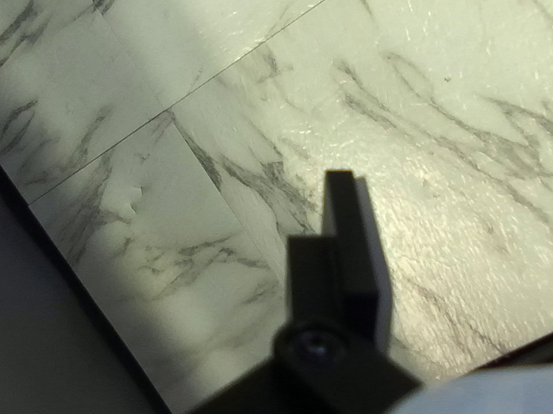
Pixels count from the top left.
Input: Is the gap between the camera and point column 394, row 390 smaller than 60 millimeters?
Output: no
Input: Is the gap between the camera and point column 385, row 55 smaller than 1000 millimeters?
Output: yes
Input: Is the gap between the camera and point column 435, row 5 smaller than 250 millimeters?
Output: no
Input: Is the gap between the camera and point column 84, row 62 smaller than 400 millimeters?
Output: no
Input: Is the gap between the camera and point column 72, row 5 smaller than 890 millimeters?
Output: yes
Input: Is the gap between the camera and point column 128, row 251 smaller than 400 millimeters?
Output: no
